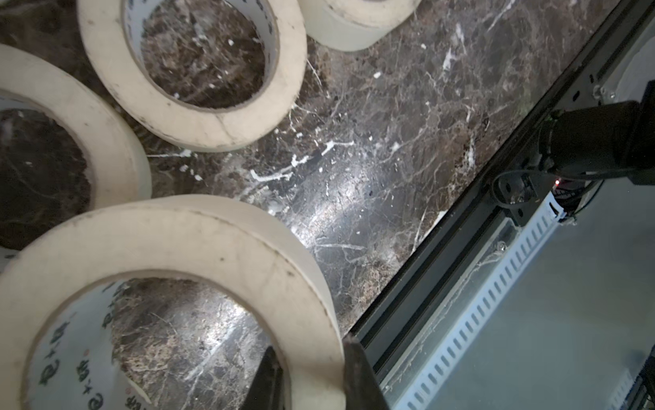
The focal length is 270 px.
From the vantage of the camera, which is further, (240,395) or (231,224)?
(240,395)

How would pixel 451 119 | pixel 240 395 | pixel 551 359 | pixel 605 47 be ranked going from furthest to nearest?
pixel 551 359
pixel 605 47
pixel 451 119
pixel 240 395

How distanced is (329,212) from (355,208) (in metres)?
0.025

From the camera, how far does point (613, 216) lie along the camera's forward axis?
1.326ft

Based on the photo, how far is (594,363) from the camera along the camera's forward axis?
0.426 m

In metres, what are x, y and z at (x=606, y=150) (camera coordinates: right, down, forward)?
(0.257, -0.047, 0.262)

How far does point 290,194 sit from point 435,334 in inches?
8.06

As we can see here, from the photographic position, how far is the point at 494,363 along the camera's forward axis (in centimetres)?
32.8

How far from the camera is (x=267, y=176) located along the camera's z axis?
201 millimetres

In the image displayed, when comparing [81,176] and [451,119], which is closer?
[81,176]

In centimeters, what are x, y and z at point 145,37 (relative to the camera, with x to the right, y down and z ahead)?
(-11.4, -9.7, 16.1)

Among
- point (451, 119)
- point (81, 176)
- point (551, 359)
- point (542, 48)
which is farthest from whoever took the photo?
point (551, 359)

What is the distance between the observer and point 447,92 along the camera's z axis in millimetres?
265

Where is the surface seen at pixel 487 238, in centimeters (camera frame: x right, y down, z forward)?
(17.2, 3.3, 30.0)

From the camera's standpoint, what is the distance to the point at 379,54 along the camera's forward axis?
0.231 meters

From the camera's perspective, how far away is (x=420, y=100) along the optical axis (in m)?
0.253

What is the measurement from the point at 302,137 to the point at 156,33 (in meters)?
0.112

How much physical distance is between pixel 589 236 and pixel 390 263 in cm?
32.2

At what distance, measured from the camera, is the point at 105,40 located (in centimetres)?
12.5

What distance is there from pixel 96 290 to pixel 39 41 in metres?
0.163

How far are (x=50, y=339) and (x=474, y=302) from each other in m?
0.336

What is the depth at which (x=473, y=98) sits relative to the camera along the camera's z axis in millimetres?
280
